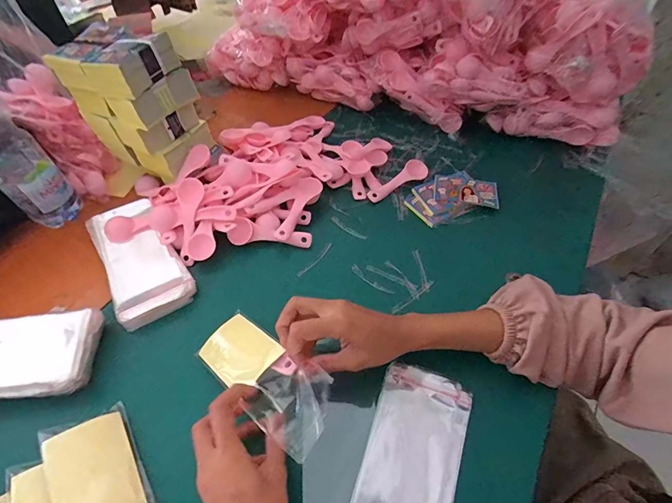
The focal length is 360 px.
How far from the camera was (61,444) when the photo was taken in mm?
313

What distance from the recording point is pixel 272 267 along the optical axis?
475mm

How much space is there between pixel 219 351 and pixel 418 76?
513 mm

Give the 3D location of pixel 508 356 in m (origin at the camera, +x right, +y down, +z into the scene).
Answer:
(0.167, 0.102, 0.346)

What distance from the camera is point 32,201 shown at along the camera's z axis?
1.484ft

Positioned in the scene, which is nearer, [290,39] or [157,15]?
[290,39]

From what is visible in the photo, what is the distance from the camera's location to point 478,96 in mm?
554

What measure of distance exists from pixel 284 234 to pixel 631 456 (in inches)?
20.56

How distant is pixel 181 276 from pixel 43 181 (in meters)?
0.22

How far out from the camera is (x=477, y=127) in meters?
0.60

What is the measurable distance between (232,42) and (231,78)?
6.6cm

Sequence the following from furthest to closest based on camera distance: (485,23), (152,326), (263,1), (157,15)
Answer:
(157,15)
(263,1)
(485,23)
(152,326)

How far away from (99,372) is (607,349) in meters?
0.50

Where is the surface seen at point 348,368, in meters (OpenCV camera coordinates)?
(0.011, 0.107, 0.327)

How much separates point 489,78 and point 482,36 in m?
0.08

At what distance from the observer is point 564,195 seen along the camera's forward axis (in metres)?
0.60

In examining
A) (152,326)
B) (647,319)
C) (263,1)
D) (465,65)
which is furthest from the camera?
(263,1)

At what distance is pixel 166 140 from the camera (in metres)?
0.49

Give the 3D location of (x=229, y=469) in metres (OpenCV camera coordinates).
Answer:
(-0.077, 0.158, 0.259)

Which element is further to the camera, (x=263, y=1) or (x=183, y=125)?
(x=263, y=1)

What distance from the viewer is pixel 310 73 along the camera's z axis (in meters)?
0.68

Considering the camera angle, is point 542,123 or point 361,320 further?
point 542,123

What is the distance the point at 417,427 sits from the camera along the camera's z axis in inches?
13.24
